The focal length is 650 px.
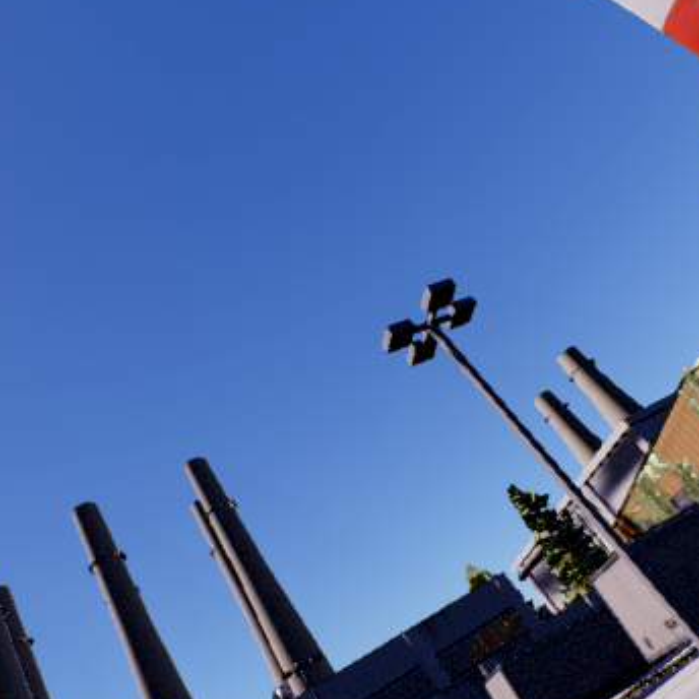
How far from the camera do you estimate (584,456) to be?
7131 cm

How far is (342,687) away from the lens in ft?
128

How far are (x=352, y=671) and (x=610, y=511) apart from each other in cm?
3381

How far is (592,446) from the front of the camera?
71.1 meters

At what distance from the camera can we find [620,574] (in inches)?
698

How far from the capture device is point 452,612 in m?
43.0

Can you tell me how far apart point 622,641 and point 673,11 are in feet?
85.5

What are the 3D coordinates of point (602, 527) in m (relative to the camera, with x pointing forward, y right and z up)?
(11.91, 4.85, -3.46)

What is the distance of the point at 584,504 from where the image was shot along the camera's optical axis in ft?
40.0

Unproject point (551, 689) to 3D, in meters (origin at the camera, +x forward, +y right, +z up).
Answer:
(25.51, 8.57, -14.46)

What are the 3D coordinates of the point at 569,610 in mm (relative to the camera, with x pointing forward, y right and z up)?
(35777, 12905, -15376)

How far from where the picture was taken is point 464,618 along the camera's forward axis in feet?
140

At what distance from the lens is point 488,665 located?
1298 inches

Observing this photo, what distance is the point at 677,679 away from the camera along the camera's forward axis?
2322 cm
